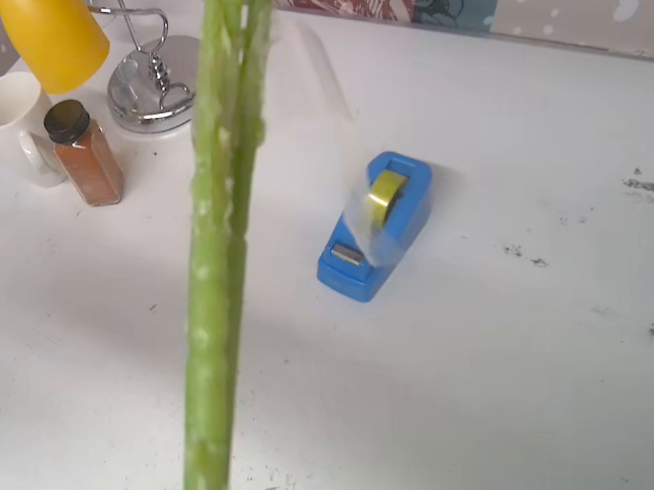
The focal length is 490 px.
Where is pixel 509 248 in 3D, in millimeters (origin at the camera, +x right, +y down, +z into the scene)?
(145, 5, 465)

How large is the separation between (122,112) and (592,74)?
0.493 metres

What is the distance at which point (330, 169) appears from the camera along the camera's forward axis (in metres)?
0.520

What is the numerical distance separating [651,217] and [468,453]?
24.5cm

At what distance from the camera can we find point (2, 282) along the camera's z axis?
1.491ft

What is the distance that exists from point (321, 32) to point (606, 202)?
0.352 m

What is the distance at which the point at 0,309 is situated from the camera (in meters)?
0.437

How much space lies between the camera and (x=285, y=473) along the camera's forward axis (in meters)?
0.361

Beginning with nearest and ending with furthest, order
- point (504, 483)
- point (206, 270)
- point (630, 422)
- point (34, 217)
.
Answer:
point (206, 270)
point (504, 483)
point (630, 422)
point (34, 217)

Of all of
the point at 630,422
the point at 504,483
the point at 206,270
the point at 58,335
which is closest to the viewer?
the point at 206,270

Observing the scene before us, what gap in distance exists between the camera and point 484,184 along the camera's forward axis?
502 millimetres

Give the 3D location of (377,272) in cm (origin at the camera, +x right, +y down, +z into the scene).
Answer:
(3.7, 2.3, 42.6)

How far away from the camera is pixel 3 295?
44.6 cm

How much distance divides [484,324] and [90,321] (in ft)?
1.137

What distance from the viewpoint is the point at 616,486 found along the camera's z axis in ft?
1.197

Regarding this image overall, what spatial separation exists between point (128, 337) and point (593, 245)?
400 mm

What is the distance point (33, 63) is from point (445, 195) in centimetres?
40.7

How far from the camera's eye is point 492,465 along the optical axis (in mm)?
369

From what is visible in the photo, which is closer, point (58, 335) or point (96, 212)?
point (58, 335)

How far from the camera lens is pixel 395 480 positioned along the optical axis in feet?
1.182

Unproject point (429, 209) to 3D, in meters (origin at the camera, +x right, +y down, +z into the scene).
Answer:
(0.085, -0.028, 0.482)

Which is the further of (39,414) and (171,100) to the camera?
(171,100)

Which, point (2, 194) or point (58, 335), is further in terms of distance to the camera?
point (2, 194)
